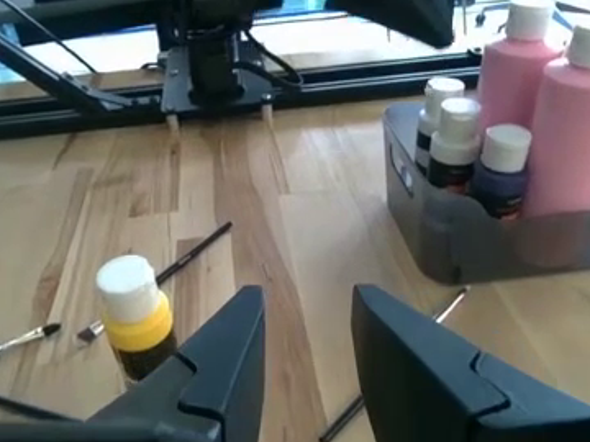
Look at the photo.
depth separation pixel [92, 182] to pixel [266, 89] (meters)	0.101
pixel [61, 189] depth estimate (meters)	0.493
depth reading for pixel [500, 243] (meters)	0.353
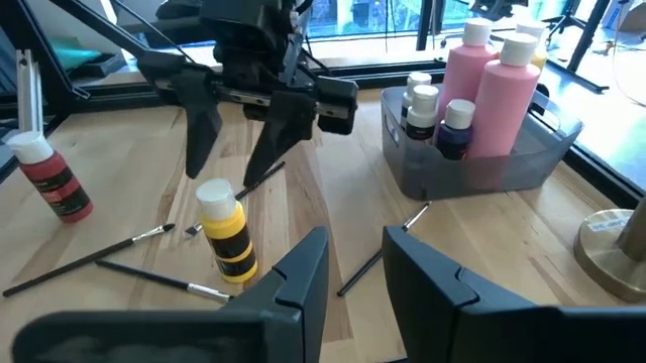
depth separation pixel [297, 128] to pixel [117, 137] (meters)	0.214
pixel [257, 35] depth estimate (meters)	0.233
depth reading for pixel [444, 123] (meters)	0.348
